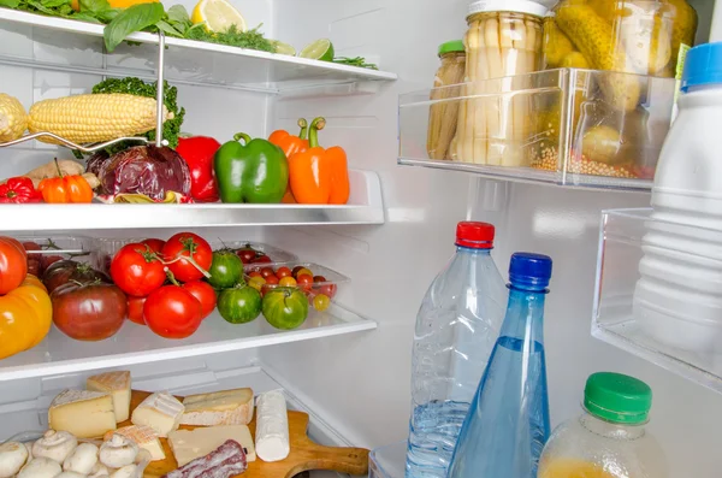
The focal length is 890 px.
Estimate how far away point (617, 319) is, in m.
0.66
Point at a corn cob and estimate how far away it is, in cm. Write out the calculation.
Position in the image: (95, 117)
Opposite edges: (30, 121), (171, 113)
Apparent size = √((171 − 30)² + (121 − 113)²) = 141 px
Real size ≈ 15.4 cm
Depth = focal length × real size ÷ apparent size = 890 × 15.4 ÷ 141 = 97.2 cm
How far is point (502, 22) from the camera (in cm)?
75.3
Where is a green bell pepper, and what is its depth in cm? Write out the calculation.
Position in the image: (250, 171)
Opposite edges: (213, 160), (288, 181)
Apparent size = √((288 − 213)² + (181 − 160)²) = 78 px
Real size ≈ 9.2 cm
Depth = focal length × real size ÷ apparent size = 890 × 9.2 ÷ 78 = 105.0 cm
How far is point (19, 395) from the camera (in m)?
1.21
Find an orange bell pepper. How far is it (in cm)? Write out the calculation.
Position in the image: (319, 172)
Opposite edges: (313, 121), (324, 204)
Apparent size = √((324 − 313)² + (204 − 121)²) = 84 px
Real size ≈ 10.3 cm
Depth = focal length × real size ÷ apparent size = 890 × 10.3 ÷ 84 = 109.1 cm
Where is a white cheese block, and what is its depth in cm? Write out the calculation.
Position in the image: (208, 441)
Opposite edges: (171, 444), (252, 437)
Apparent size = √((252 − 171)² + (444 − 437)²) = 81 px
Real size ≈ 9.8 cm
Depth = focal length × real size ÷ apparent size = 890 × 9.8 ÷ 81 = 107.7 cm
